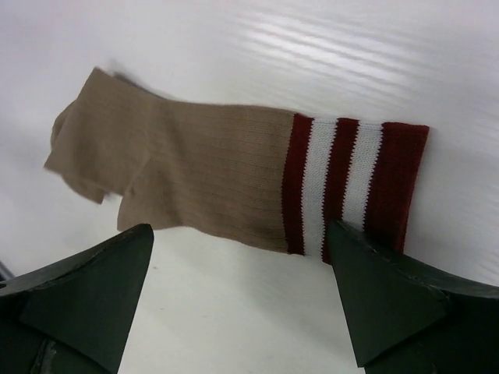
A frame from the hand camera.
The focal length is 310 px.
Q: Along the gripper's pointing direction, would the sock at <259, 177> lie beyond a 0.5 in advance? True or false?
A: True
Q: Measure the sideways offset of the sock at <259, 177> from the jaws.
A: Right 0.4 in
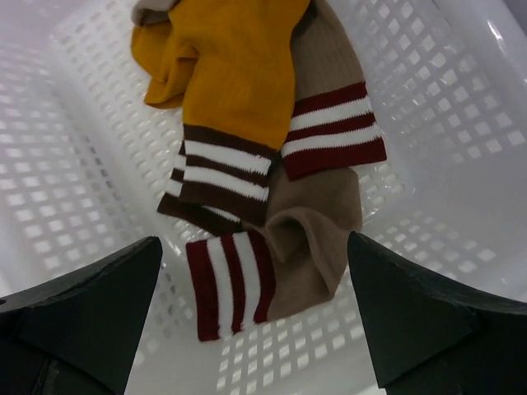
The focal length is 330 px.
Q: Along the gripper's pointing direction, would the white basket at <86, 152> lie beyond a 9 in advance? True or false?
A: False
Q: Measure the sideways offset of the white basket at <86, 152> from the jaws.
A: Left 5.2 in
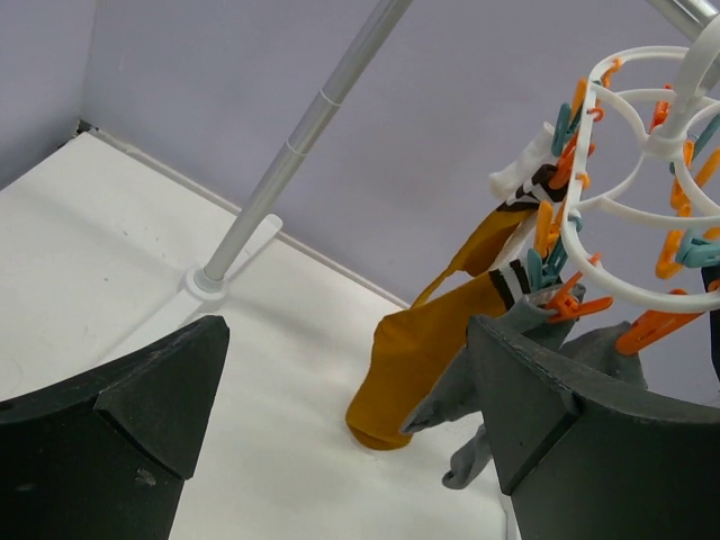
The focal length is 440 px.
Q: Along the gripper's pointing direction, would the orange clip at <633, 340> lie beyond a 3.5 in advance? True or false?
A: False
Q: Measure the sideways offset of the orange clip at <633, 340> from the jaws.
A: Right 7.4 in
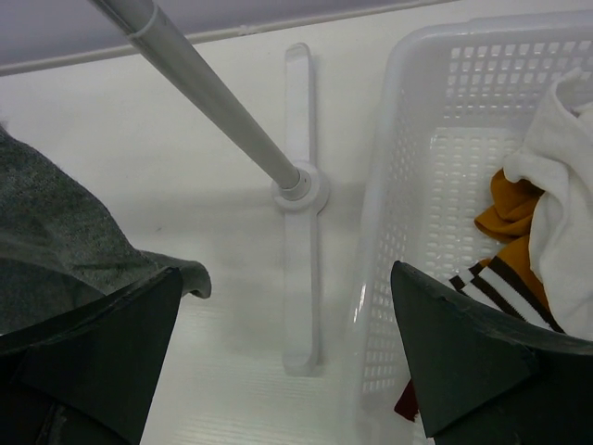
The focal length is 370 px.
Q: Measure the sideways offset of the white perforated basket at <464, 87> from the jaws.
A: Right 6.3 in
